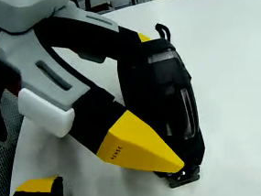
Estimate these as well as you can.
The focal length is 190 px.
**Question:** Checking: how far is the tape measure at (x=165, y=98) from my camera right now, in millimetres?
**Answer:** Estimated at 108 mm.

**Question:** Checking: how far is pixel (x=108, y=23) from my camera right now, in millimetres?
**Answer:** Estimated at 172 mm.

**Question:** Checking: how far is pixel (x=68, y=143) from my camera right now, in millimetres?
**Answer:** Estimated at 199 mm.

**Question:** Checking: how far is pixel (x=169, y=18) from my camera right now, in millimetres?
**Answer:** Estimated at 359 mm.

